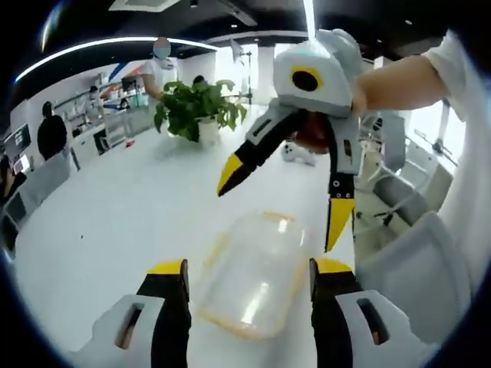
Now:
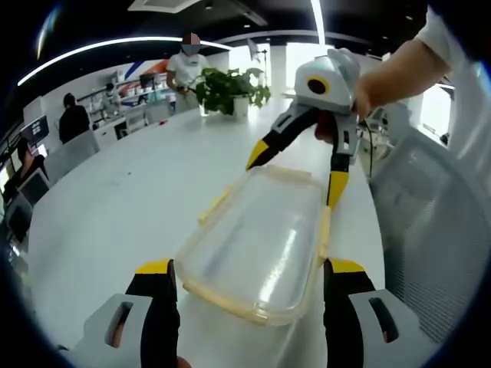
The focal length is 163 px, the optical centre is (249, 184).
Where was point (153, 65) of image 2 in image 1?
[137, 66]
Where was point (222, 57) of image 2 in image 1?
[208, 58]
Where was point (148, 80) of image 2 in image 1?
[129, 84]
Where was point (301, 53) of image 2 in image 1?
hidden
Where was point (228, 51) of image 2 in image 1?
[214, 52]
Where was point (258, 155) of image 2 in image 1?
moved
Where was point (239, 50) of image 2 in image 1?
[225, 50]
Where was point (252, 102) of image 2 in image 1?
[224, 122]
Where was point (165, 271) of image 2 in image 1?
on the gripper
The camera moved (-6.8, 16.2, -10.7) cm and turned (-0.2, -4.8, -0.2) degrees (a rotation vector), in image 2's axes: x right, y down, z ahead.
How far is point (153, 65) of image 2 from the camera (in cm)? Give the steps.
In image 1: (137, 66)
Lens distortion: too large to triangulate
Estimated depth ≈ 375.4 cm
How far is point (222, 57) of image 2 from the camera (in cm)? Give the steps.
In image 1: (208, 58)
Lens distortion: too large to triangulate
Estimated depth ≈ 471.4 cm
